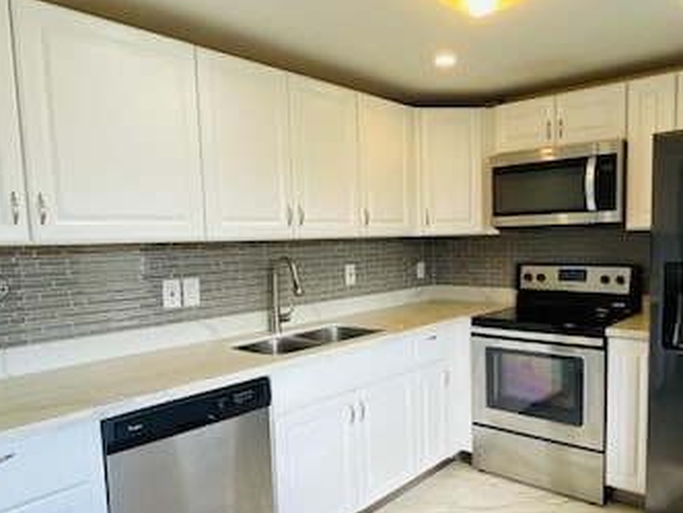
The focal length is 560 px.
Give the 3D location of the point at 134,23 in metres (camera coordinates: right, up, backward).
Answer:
(-0.80, 0.92, -2.40)

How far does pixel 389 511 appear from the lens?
2730mm

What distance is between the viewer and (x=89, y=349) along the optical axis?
7.45ft

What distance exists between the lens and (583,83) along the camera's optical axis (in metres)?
3.09

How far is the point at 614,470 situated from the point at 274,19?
2542mm

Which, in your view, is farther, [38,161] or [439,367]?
[439,367]

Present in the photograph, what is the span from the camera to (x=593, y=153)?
2761 mm

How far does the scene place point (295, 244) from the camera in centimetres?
310

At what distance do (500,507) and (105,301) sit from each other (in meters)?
2.07

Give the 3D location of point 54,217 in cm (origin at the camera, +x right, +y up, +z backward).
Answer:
(-91, 12, -194)

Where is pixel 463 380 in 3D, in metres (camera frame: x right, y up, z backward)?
(0.72, -0.72, -3.13)

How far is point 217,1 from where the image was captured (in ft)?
7.06

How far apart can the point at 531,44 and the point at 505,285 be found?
160 cm

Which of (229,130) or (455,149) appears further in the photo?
(455,149)

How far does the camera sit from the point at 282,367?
85.1 inches

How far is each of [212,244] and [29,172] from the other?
35.7 inches

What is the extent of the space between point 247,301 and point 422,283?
1.50m

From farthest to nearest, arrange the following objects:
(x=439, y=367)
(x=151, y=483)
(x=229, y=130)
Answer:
(x=439, y=367) → (x=229, y=130) → (x=151, y=483)

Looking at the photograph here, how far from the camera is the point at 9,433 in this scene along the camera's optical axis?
1.50 meters

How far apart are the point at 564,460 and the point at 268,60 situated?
2.51 metres

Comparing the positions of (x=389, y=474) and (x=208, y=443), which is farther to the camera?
(x=389, y=474)

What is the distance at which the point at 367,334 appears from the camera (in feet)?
9.02

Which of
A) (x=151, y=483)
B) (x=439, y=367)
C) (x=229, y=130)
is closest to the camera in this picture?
(x=151, y=483)
